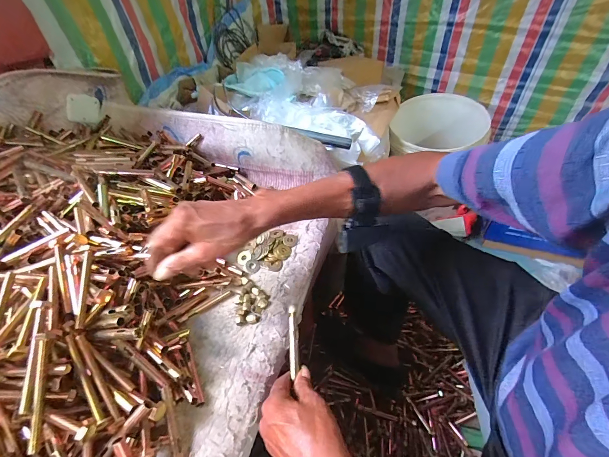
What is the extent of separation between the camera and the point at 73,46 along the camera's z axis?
0.64m

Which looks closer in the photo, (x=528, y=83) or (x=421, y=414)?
(x=421, y=414)

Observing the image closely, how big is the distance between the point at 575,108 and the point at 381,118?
0.69 metres

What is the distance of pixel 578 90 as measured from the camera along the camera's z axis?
0.99 m

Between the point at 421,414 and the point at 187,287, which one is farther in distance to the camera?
the point at 421,414

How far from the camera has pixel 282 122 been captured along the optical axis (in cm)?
70.8

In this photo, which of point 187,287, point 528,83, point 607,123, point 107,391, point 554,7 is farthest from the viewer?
point 528,83

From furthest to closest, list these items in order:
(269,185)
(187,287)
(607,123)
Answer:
(269,185), (187,287), (607,123)

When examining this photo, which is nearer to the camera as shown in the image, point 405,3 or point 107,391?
point 107,391

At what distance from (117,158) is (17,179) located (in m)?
0.14

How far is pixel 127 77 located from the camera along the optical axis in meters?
0.77

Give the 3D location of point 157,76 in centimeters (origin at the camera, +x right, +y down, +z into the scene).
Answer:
(-42.0, -43.3, 84.9)

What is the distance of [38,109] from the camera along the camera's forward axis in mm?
603

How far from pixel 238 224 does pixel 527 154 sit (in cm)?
29.0

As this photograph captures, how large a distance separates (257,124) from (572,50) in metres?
1.03

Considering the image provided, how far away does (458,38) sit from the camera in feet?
3.42

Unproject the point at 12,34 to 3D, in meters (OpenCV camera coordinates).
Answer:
(-0.528, -0.350, 0.539)

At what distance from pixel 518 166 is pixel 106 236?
1.670 feet

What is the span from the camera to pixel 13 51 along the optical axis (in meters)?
0.55

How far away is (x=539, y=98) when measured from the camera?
1.06 meters

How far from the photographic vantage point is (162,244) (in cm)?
33.6

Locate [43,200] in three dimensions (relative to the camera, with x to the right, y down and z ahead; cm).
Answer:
(-39.2, -4.2, 44.9)

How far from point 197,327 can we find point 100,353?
0.393ft
